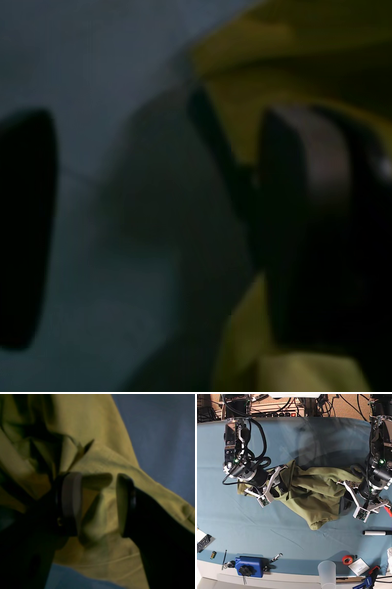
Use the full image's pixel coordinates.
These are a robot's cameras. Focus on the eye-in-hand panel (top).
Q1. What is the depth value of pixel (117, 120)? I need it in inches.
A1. Looks like 10.6 in.

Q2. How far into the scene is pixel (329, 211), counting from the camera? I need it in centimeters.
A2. I'd say 8.6 cm.

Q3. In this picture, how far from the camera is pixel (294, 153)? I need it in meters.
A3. Around 0.093 m.

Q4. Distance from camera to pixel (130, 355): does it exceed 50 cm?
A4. No

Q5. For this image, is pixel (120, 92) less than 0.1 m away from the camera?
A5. No

